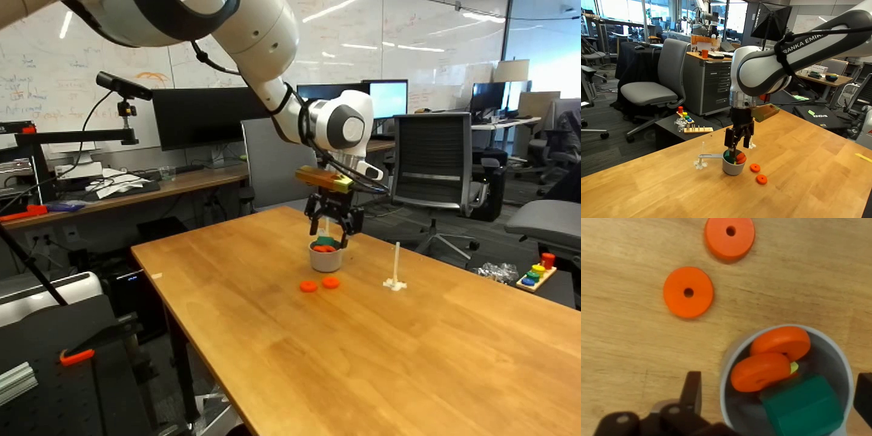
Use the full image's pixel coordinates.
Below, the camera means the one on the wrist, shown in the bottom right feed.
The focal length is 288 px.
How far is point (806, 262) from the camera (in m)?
0.229
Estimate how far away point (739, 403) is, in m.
0.221
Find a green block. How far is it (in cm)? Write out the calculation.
Position in the image: (805, 411)
Opposite edges: (773, 426), (837, 397)
Size in the image = sqrt((837 - 773)^2 + (426 - 397)^2) = 70 px
Physical size ≈ 4.4 cm
Distance = focal length * physical size / size in the image = 288 * 4.4 / 70 = 18.1 cm
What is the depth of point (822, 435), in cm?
18.6
